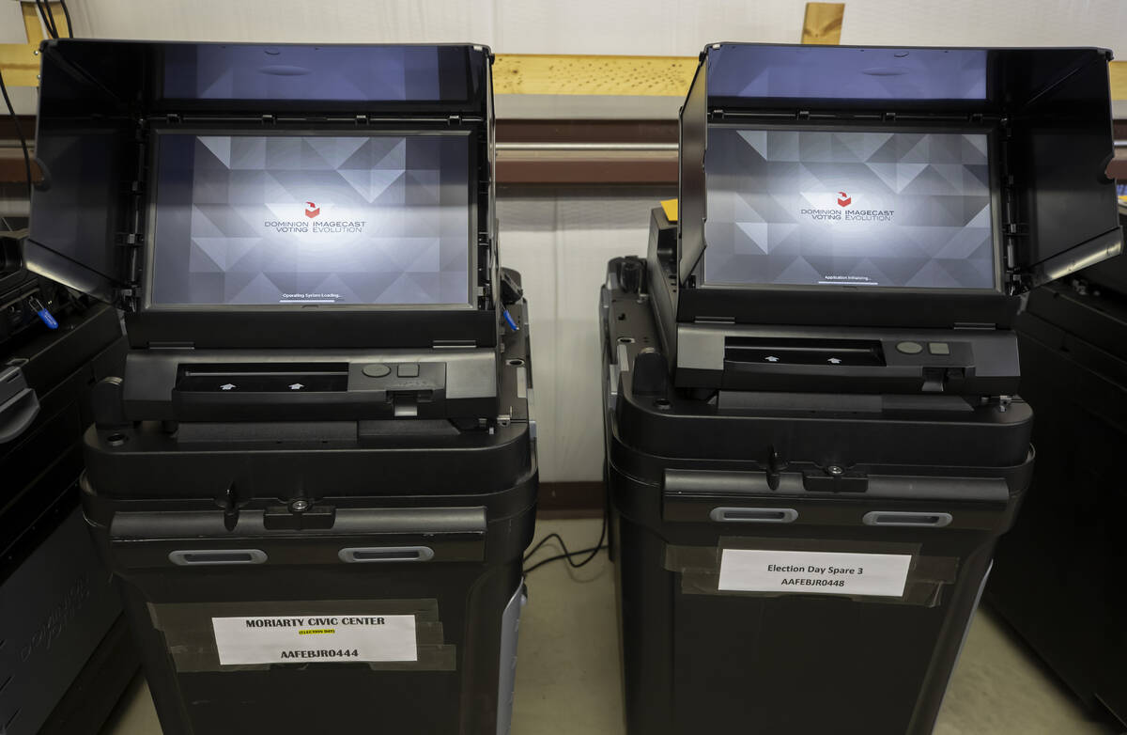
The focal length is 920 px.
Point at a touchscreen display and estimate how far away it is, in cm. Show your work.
Location: (311, 219)
Opposite edges: (151, 224), (471, 214)
Size in pixels = sqrt((471 - 151)**2 + (224 - 214)**2) = 320 px
Real size ~ 39.5 cm
Depth = focal length * real size / size in pixels = 920 * 39.5 / 320 = 113.6 cm
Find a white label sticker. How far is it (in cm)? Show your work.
Location: (316, 639)
Opposite edges: (216, 639), (412, 637)
Size in pixels = sqrt((412 - 216)**2 + (639 - 637)**2) = 196 px
Real size ~ 24.5 cm
Depth = focal length * real size / size in pixels = 920 * 24.5 / 196 = 115.0 cm
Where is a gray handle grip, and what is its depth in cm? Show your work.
Location: (215, 557)
Opposite edges: (168, 558), (265, 555)
Size in pixels = sqrt((265 - 168)**2 + (558 - 555)**2) = 97 px
Real size ~ 11.3 cm
Depth = focal length * real size / size in pixels = 920 * 11.3 / 97 = 107.2 cm
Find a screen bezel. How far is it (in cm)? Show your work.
Location: (308, 133)
Opposite edges: (146, 219), (477, 219)
Size in pixels = 477 - 146 = 331 px
Real size ~ 40.8 cm
Depth = focal length * real size / size in pixels = 920 * 40.8 / 331 = 113.4 cm
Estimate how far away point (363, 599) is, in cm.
112.8
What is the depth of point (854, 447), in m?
1.111
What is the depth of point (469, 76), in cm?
110.2
